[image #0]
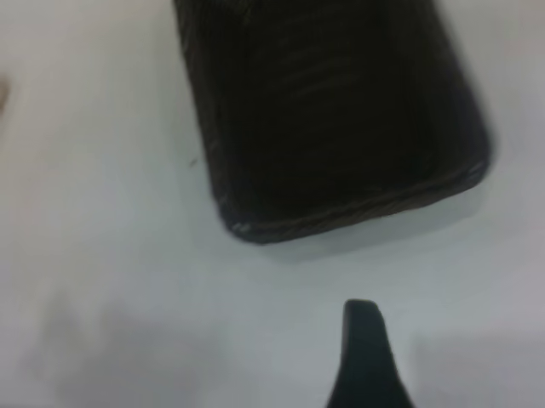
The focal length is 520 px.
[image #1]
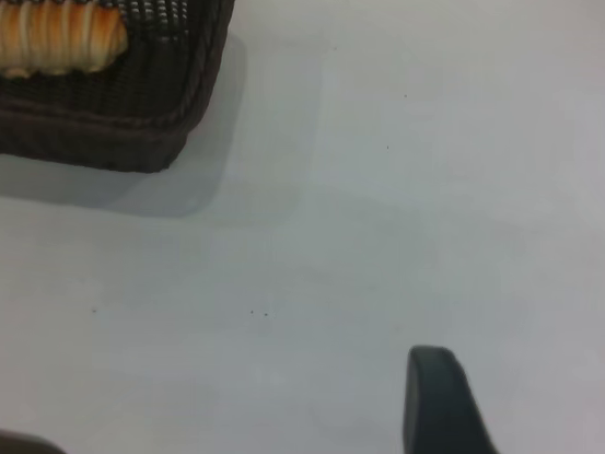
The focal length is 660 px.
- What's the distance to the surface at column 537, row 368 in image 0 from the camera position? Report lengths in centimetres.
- approximately 37.8 centimeters
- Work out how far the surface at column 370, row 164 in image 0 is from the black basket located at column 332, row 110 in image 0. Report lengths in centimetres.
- approximately 6.1 centimeters
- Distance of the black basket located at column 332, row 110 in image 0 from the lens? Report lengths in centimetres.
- approximately 45.3 centimeters
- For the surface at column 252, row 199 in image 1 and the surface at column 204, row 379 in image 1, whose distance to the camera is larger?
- the surface at column 252, row 199 in image 1
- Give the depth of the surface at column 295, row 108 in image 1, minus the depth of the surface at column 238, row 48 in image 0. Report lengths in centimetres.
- 8.4 centimeters
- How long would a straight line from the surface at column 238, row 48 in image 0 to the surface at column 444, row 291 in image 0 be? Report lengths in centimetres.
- approximately 27.3 centimeters
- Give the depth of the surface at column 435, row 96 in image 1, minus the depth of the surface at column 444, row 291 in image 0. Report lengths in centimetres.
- 16.0 centimeters
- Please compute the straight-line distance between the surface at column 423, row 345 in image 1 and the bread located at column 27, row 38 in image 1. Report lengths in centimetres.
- approximately 35.1 centimeters
